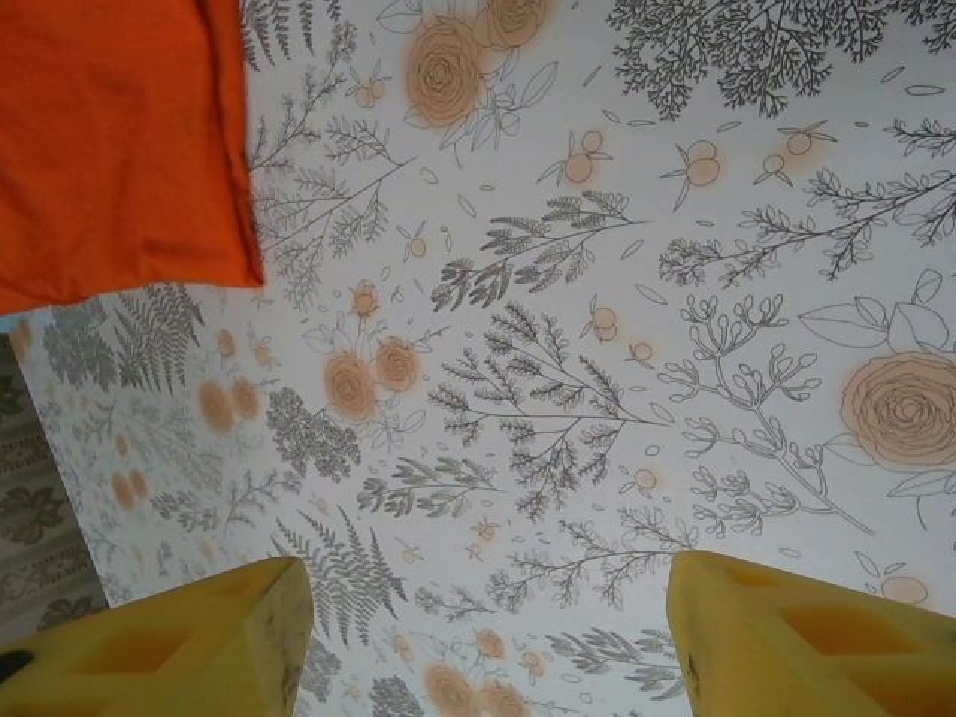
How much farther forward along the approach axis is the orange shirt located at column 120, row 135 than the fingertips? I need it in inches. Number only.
13.4
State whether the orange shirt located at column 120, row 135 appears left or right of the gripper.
left
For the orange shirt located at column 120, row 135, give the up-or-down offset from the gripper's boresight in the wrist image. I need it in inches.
1.7 up
